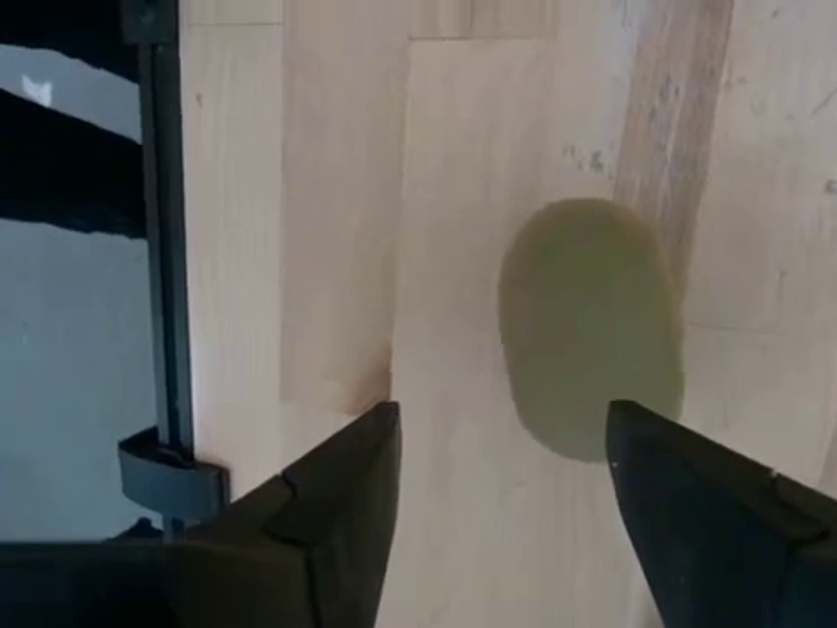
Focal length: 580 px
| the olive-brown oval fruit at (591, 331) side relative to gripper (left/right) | Right. |
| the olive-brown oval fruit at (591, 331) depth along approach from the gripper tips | 4.1 cm. |
